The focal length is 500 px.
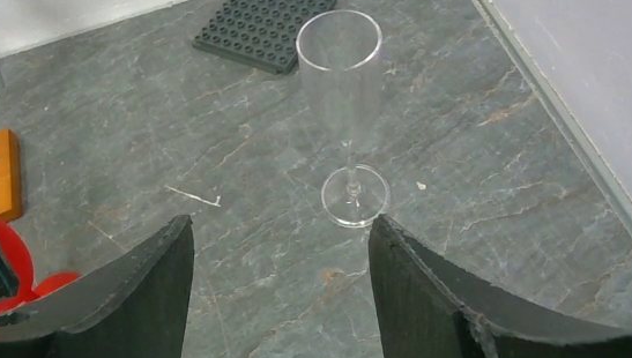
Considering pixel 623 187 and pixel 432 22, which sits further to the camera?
pixel 432 22

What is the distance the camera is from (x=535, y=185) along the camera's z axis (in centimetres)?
47.7

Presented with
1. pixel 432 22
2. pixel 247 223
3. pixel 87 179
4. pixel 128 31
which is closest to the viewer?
pixel 247 223

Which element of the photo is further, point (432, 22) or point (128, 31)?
point (128, 31)

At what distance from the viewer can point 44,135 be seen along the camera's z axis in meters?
0.582

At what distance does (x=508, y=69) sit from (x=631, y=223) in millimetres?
197

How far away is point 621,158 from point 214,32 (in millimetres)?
464

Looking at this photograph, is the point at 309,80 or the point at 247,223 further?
the point at 247,223

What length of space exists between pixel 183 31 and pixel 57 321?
62.8 centimetres

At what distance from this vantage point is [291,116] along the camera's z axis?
1.809ft

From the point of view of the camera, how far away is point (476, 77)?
0.549 metres

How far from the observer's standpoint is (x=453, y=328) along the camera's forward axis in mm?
77

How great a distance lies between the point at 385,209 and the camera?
481mm

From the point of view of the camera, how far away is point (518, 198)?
1.549 ft

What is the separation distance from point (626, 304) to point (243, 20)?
49.8cm

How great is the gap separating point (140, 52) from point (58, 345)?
0.635 metres

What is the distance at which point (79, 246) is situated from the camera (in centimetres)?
49.9

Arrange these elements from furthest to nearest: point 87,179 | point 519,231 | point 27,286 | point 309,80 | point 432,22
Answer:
point 432,22
point 87,179
point 519,231
point 27,286
point 309,80

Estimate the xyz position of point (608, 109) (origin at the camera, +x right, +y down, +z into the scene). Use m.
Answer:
(0.275, -0.066, 0.485)

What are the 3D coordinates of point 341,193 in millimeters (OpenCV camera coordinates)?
(24, 14, 495)

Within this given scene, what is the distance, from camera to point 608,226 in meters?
0.450

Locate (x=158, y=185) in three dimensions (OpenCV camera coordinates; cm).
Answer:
(-16.9, 0.7, 52.6)

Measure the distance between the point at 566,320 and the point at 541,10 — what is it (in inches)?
21.83
